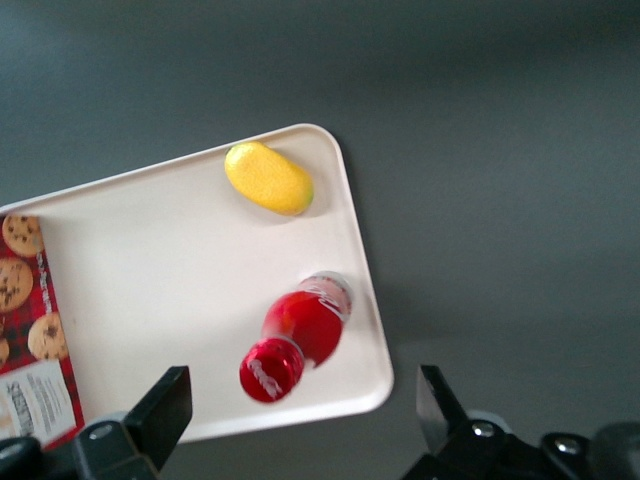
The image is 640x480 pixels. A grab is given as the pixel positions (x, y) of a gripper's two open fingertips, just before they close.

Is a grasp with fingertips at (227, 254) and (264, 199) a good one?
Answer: No

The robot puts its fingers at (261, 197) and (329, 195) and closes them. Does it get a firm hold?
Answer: No

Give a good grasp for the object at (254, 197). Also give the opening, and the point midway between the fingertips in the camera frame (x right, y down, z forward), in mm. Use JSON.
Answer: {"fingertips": [[252, 212], [292, 148]], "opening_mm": 68, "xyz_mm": [-48, -54, 348]}

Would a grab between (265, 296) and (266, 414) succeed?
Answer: Yes

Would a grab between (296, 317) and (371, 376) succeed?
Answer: No

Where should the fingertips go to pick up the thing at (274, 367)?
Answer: [[251, 315], [328, 370]]

